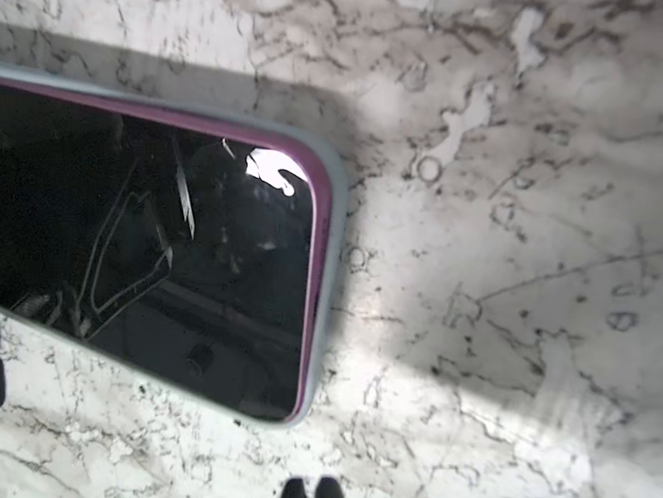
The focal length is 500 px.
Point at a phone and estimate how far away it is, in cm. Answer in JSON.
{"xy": [139, 222], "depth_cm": 13.3}
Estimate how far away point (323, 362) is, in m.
0.13
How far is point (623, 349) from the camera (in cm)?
10.2
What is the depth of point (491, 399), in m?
0.12
